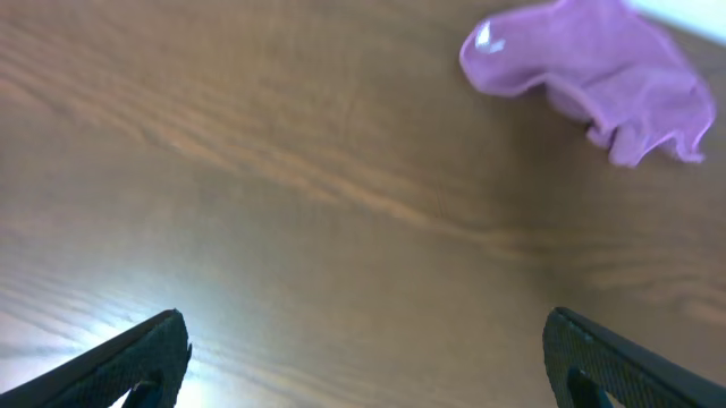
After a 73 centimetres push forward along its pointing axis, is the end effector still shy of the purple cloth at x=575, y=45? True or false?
False
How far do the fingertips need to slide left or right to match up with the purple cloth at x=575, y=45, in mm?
235 millimetres right.
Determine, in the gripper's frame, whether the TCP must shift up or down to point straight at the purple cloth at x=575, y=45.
Up.
